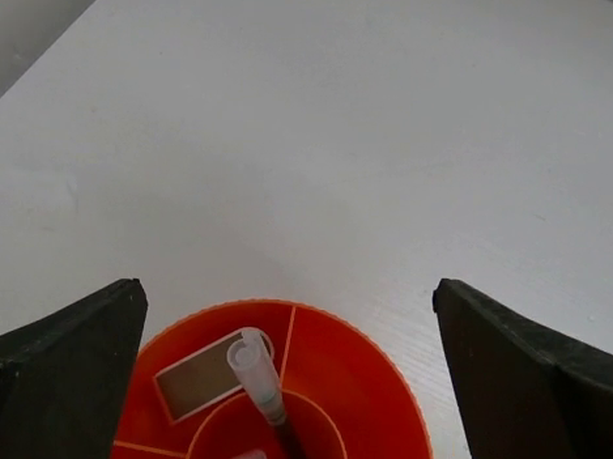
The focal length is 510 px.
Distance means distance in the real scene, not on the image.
Between the point at [543, 267] and the point at [299, 375], the distance is 20 centimeters.
From the viewpoint of this photo, the point at [520, 392] is 9 centimeters away.
From the lens, the point at [216, 398] is about 25 centimeters away.
In terms of distance to the camera, between the point at [486, 374] and the point at [75, 107] the larger belongs to the point at [75, 107].
From where the picture was taken, the point at [299, 375] is about 30 centimeters away.
The point at [211, 100] lies at roughly 39 centimeters from the camera.
The point at [543, 267] sits 37 centimeters from the camera.
